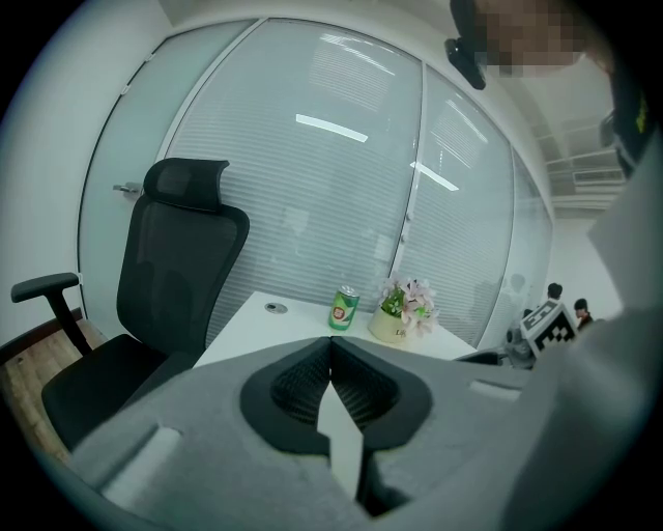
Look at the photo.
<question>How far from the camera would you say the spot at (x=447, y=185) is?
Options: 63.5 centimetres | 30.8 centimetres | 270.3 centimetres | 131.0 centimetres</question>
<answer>63.5 centimetres</answer>
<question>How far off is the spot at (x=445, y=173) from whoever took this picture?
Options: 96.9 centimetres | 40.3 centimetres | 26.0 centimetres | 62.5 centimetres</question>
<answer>62.5 centimetres</answer>
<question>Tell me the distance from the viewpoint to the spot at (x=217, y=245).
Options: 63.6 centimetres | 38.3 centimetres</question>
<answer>38.3 centimetres</answer>
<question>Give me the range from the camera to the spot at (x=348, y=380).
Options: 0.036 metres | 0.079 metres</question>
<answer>0.079 metres</answer>
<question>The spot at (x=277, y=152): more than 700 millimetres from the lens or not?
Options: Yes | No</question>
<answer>No</answer>
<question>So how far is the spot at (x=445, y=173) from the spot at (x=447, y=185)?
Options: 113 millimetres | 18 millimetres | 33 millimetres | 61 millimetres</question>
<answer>61 millimetres</answer>
